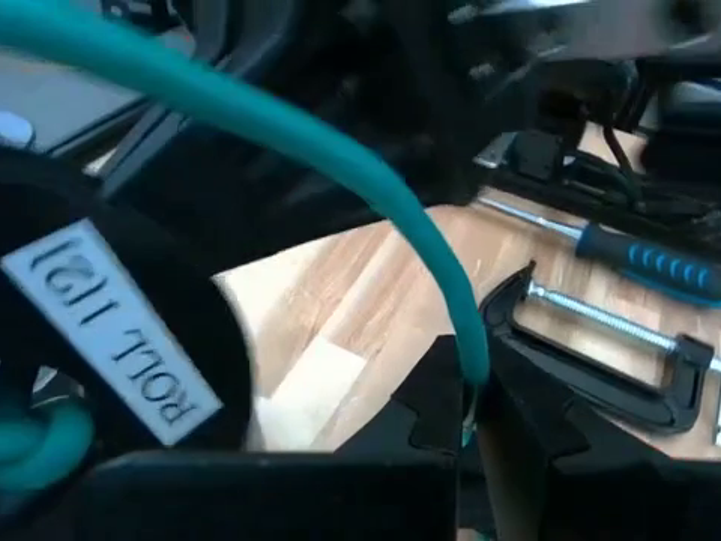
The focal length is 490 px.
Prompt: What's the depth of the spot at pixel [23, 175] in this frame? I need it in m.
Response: Around 0.081m

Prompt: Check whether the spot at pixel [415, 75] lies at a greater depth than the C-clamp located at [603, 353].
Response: No

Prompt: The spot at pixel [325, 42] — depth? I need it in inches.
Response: Around 3.4in

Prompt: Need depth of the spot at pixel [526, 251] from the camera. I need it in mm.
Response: Around 392mm

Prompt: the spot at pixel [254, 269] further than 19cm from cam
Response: Yes

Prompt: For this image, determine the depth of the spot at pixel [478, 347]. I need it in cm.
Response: Around 8.3cm

